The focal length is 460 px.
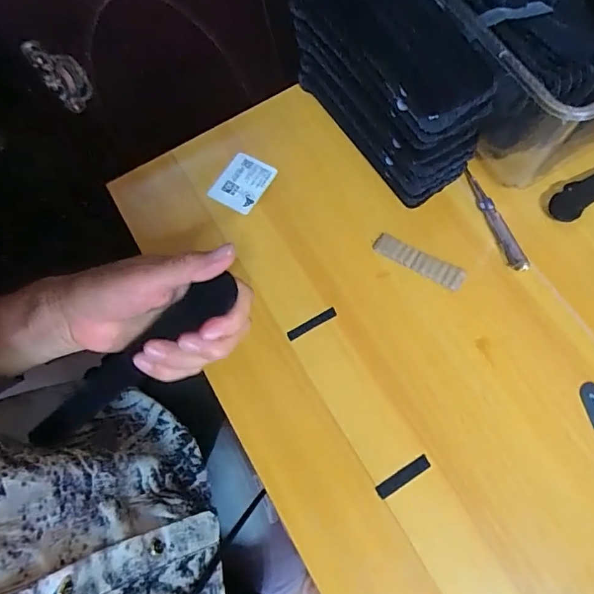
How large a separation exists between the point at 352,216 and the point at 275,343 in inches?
5.60

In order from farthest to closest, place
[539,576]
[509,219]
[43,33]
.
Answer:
[43,33] > [509,219] > [539,576]

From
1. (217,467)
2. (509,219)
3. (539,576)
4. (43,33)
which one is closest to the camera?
(539,576)

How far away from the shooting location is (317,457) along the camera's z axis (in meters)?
0.378

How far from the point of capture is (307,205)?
1.473 ft

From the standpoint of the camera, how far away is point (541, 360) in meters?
0.371

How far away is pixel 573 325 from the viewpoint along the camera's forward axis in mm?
374

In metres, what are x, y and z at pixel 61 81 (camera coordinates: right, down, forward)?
(-0.248, -0.230, 0.510)

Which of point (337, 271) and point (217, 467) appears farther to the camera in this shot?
point (217, 467)

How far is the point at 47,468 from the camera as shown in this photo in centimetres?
28.7

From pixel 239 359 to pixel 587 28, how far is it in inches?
17.11

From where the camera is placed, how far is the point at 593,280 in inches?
15.28

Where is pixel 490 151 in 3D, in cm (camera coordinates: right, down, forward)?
(17.9, -13.4, 40.2)

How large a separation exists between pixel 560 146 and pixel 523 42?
116 millimetres

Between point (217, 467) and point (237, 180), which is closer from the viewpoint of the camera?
point (237, 180)

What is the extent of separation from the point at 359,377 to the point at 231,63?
0.438 m

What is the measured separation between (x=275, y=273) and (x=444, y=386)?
18.1 cm

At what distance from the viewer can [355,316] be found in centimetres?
40.8

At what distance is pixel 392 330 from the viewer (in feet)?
1.310

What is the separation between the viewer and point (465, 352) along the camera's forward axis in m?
0.384

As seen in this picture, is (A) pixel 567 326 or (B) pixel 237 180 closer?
(A) pixel 567 326

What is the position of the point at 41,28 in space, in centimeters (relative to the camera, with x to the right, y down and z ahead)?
(-24.2, -25.8, 46.0)

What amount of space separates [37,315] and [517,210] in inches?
15.74
